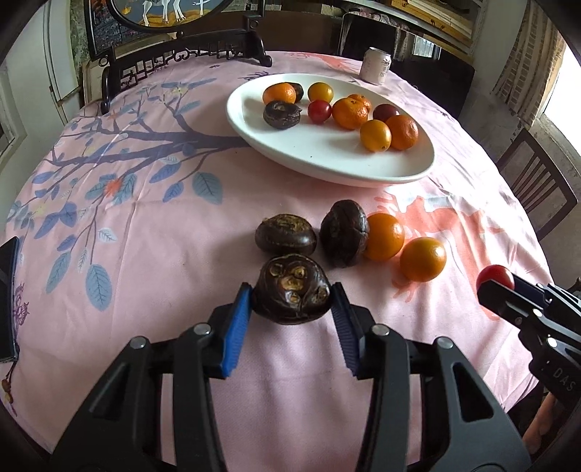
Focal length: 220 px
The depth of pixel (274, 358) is 4.7 in.
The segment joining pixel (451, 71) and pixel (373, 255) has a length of 71.4 in.
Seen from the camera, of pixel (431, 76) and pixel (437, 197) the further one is pixel (431, 76).
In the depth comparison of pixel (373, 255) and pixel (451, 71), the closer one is pixel (373, 255).
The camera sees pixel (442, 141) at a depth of 11.8 in.
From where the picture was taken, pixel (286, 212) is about 7.1 in away.
